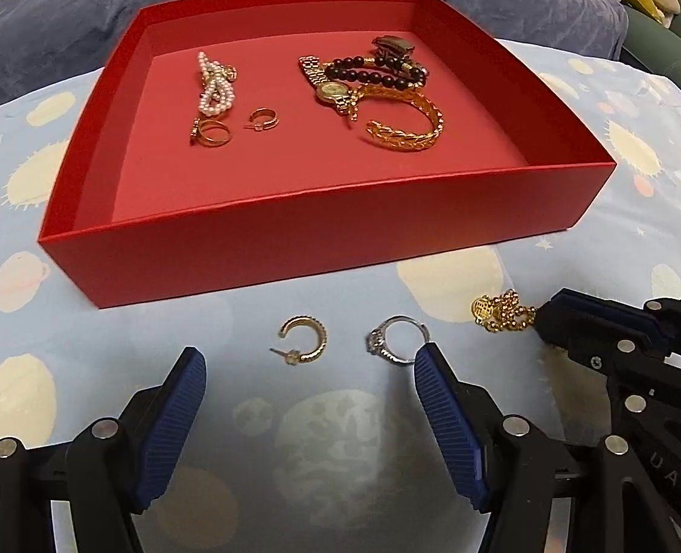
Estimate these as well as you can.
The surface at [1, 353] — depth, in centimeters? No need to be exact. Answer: 12 centimeters.
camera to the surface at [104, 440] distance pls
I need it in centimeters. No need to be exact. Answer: 7 centimeters.
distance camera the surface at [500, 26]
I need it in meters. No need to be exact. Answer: 0.68 meters.
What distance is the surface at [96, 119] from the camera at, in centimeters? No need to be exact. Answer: 14 centimeters.
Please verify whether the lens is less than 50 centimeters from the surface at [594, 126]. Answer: Yep.
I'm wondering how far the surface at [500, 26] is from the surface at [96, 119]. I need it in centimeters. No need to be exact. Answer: 90 centimeters.
